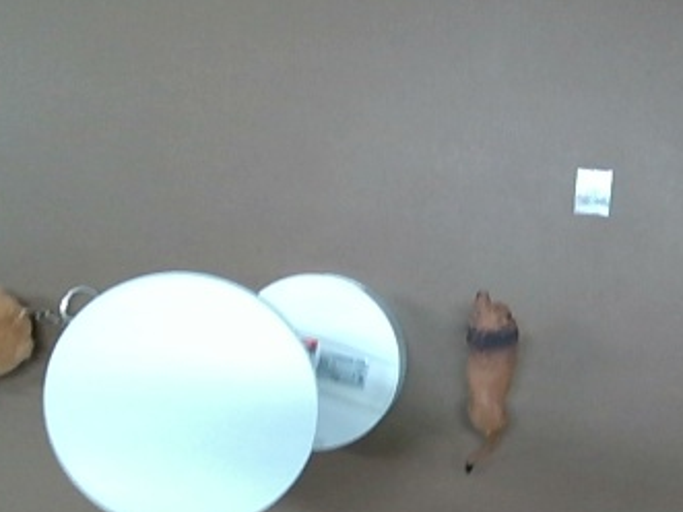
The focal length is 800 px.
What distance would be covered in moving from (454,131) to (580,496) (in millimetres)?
270

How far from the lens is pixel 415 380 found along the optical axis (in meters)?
0.559

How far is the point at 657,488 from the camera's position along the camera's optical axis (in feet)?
1.709

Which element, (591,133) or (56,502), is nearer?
(591,133)

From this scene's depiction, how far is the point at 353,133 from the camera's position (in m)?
0.573

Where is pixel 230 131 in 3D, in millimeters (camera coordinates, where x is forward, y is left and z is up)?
(591, 75, 85)

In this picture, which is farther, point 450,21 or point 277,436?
point 450,21

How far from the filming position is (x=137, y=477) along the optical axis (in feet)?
1.190

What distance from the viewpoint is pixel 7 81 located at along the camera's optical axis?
24.64 inches

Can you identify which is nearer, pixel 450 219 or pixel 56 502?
pixel 450 219

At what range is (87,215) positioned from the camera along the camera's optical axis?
0.612 metres

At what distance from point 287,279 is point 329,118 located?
119 millimetres

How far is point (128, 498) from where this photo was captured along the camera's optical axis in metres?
0.364

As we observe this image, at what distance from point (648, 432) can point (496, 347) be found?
0.128 m

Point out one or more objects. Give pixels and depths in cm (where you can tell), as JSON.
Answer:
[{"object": "lion statue", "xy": [490, 356], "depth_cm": 51.8}, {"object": "metal ring", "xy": [67, 300]}]

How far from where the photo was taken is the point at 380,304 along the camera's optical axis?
537mm

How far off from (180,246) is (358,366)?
0.515 ft

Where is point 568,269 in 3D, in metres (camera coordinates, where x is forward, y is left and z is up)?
(0.539, -0.156, -0.008)
